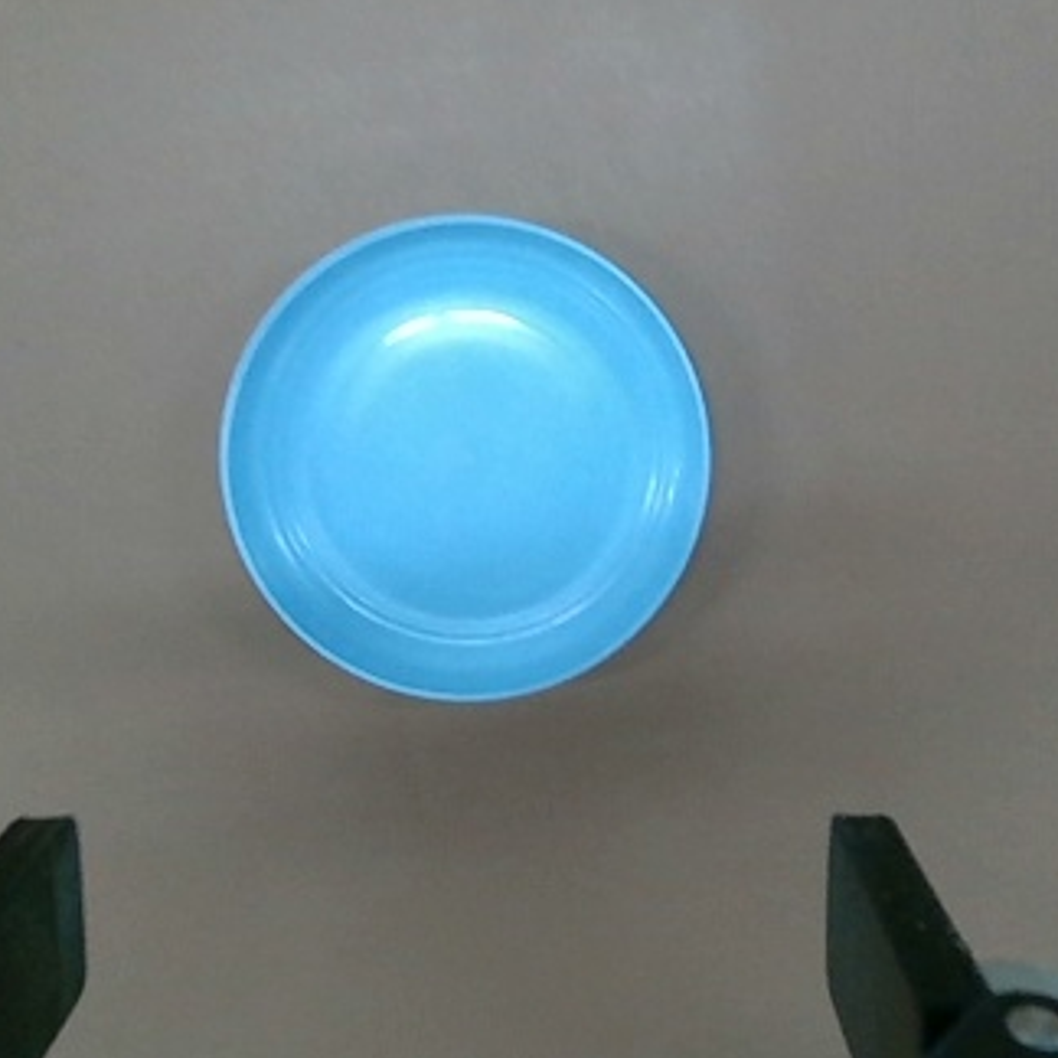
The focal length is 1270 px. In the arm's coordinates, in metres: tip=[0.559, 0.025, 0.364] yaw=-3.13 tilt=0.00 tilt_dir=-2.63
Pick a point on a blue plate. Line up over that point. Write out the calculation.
Blue plate: pixel (468, 429)
Spot straight below the gripper: (512, 437)
Offset right in the image ≈ -0.019 m
Offset up in the image ≈ 0.004 m
Image right, in the arm's axes = (cos(yaw), sin(yaw)) = (cos(-3.13), sin(-3.13)) = (-1.000, -0.012)
Image up, in the arm's axes = (-sin(yaw), cos(yaw)) = (0.012, -1.000)
Move = offset right · image right + offset up · image up = -0.019 · (-1.000, -0.012) + 0.004 · (0.012, -1.000) = (0.019, -0.004) m
New position = tip + move = (0.559, 0.025) + (0.019, -0.004) = (0.578, 0.021) m
Distance to move = √(0.019² + (-0.004)²) = 0.019 m
Lined up before moving (within 0.02 m)? 0.019 < 0.02, so yes
